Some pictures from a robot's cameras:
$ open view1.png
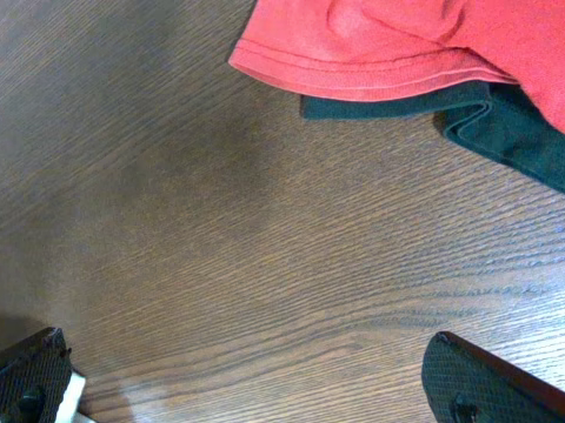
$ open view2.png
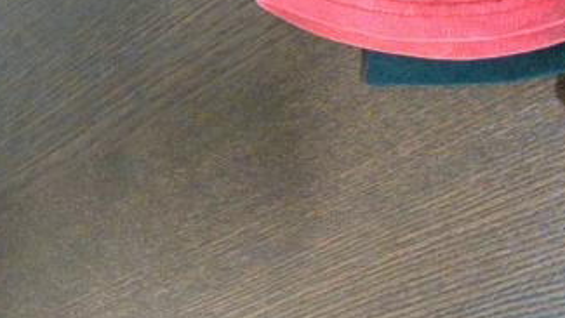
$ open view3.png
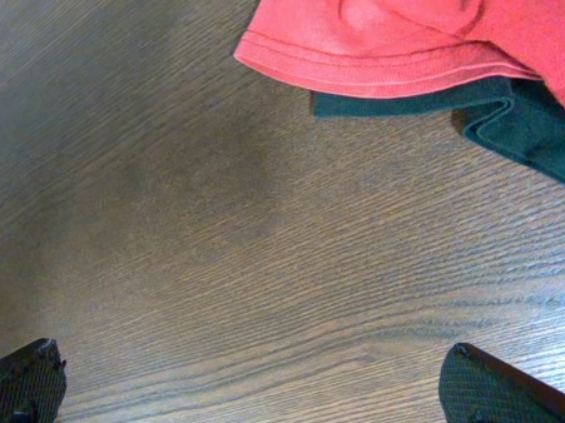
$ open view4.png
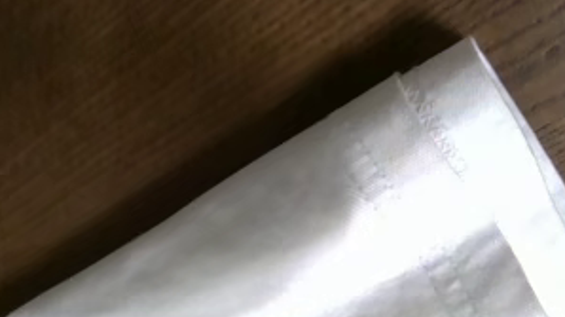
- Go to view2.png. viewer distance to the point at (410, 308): 0.221 meters
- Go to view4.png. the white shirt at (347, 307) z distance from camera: 0.166 meters
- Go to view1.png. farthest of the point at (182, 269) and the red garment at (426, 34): the point at (182, 269)
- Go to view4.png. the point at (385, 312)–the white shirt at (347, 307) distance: 0.010 meters
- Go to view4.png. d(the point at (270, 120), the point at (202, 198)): 0.029 meters
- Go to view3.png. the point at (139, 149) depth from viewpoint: 0.263 meters
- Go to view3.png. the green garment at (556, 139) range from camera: 0.190 meters
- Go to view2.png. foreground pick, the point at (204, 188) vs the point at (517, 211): the point at (517, 211)
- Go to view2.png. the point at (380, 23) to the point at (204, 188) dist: 0.104 meters
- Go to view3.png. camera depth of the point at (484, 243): 0.205 meters
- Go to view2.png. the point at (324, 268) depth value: 0.236 meters
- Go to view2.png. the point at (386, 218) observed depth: 0.228 meters
